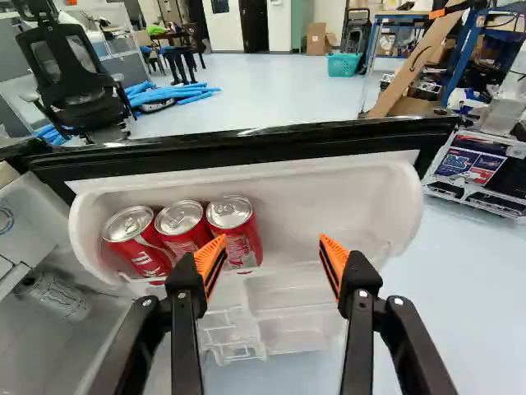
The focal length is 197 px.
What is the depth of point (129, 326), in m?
0.10
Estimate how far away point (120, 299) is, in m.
0.49
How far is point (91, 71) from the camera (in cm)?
131.4
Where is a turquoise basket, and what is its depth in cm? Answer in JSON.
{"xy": [343, 63], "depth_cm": 333.1}
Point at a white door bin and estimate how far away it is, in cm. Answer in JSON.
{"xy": [346, 198], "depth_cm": 26.3}
